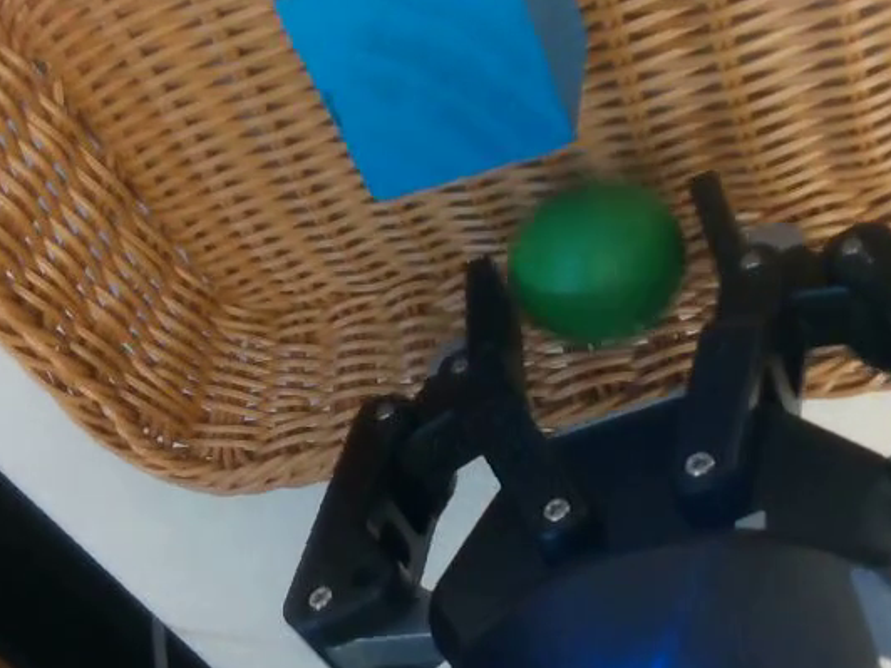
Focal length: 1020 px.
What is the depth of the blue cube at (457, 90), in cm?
22.1
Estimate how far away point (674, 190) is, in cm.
29.0
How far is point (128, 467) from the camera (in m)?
0.443
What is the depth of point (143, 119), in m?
0.291
